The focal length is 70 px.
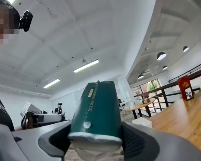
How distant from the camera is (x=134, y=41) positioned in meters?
1.820

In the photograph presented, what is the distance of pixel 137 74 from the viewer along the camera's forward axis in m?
5.620

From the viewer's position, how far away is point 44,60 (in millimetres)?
2588

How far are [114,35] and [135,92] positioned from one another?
17.865 feet

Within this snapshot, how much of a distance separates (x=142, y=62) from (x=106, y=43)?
3.804 m

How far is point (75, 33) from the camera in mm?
2285

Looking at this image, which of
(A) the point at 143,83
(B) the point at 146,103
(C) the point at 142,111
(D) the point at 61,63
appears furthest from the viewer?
(A) the point at 143,83

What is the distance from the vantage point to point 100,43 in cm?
309.5

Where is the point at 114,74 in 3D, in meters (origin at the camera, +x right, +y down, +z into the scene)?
(0.814, -0.350, 3.857)

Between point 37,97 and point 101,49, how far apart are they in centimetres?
500.5

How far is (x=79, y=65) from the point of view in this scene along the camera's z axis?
3.691 m

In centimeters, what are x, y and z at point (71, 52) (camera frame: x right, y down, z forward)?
(-136.4, -139.8, 296.6)

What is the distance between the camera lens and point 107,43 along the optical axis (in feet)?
10.454

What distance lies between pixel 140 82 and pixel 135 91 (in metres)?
1.027

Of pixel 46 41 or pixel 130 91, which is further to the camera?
pixel 130 91

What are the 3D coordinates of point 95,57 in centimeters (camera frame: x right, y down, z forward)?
(-26.1, -133.4, 371.4)

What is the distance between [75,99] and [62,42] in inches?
122.87

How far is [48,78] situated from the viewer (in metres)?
3.572

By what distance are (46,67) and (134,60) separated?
4.230 m

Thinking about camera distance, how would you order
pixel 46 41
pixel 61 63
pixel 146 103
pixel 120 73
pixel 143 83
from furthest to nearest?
1. pixel 143 83
2. pixel 120 73
3. pixel 61 63
4. pixel 46 41
5. pixel 146 103

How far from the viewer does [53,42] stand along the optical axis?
7.010 feet

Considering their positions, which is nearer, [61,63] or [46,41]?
[46,41]

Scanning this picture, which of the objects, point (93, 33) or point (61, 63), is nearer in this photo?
point (93, 33)
